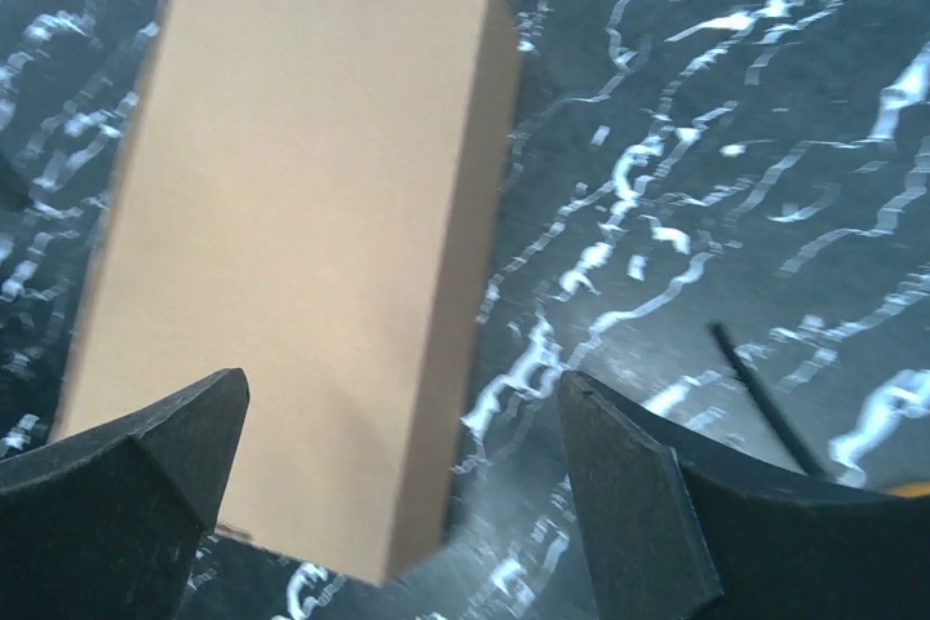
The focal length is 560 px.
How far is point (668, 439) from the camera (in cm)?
9.3
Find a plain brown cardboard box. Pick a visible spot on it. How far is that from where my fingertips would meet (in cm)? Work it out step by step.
Where the fingertips would meet: at (397, 382), depth ≈ 14.9 cm
Plain brown cardboard box: at (291, 268), depth ≈ 24.5 cm
Forward = object depth - fingertip depth = 24.5 - 14.9 = 9.6 cm
Right of the fingertips ≈ -5.2 cm
Down from the fingertips ≈ -3.8 cm
Straight-line distance = √(forward² + right² + down²) = √(9.6² + (-5.2)² + (-3.8)²) = 11.6 cm
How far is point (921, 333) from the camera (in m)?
0.22
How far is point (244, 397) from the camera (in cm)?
15.0
